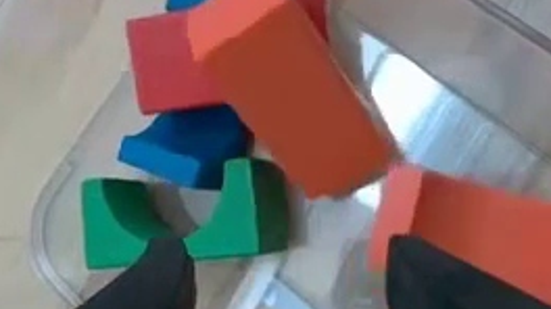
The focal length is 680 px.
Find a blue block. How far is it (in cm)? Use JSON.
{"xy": [178, 147], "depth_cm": 21.4}
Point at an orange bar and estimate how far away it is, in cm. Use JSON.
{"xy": [282, 84], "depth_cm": 19.7}
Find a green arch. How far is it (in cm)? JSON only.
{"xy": [232, 228], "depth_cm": 20.9}
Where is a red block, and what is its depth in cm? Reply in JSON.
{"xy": [170, 61], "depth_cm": 21.0}
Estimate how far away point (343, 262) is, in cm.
22.8
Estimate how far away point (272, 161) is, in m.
0.23
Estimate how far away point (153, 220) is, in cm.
24.2
